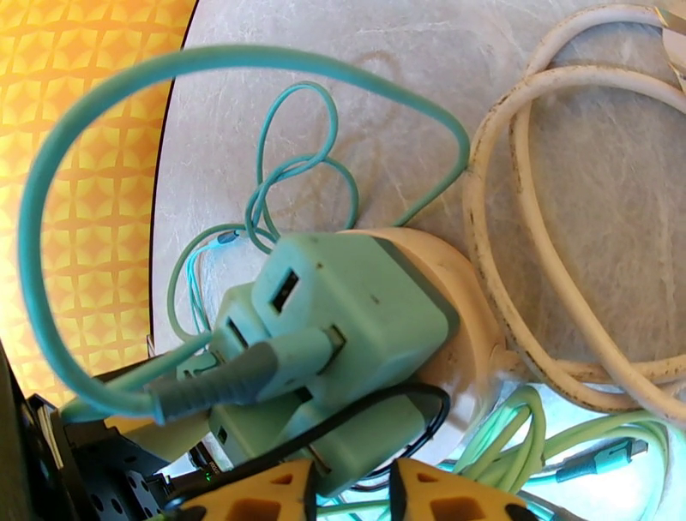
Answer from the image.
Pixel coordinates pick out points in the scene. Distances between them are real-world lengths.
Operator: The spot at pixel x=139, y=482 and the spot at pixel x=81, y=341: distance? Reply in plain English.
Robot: approx 51.2 cm
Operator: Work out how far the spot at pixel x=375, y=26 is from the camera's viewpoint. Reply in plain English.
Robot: I'd estimate 14.8 cm.
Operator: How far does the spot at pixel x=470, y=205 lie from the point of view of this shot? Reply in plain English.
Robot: It's about 11.6 cm away.
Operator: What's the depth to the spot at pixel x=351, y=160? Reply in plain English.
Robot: 17.1 cm or so.
